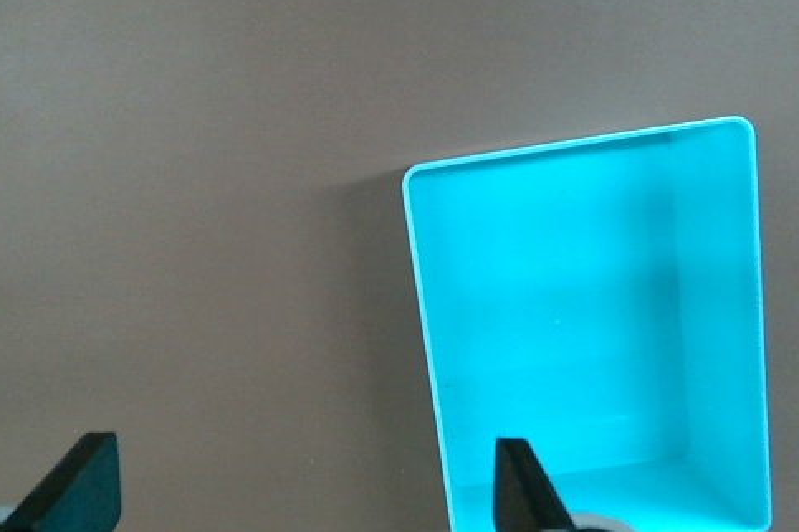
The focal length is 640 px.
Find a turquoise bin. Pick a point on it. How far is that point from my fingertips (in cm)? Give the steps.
Where the fingertips would meet: at (312, 451), depth ≈ 16.4 cm
Turquoise bin: at (588, 270), depth ≈ 54.7 cm
Forward = object depth - fingertip depth = 54.7 - 16.4 = 38.3 cm
Right of the fingertips ≈ 21.1 cm
Down from the fingertips ≈ -1.6 cm
Straight-line distance = √(forward² + right² + down²) = √(38.3² + 21.1² + (-1.6)²) = 43.8 cm
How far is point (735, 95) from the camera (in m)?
0.522
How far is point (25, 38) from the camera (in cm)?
51.7
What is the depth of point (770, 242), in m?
0.542
